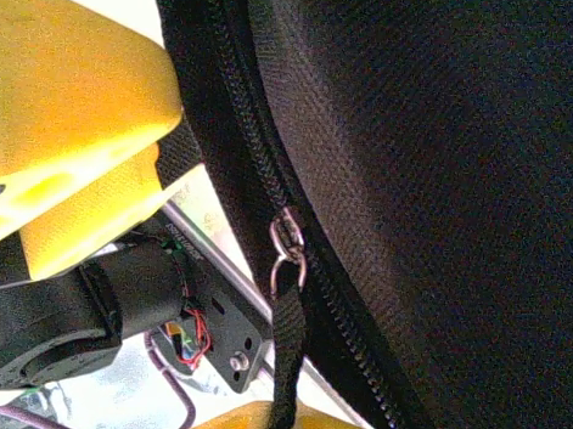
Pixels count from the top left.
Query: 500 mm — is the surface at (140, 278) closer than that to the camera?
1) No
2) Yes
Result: 2
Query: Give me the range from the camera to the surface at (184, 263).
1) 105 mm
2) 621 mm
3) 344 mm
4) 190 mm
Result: 3
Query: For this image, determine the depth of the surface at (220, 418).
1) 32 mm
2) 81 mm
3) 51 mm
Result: 2
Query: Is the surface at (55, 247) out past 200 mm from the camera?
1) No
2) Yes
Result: 1
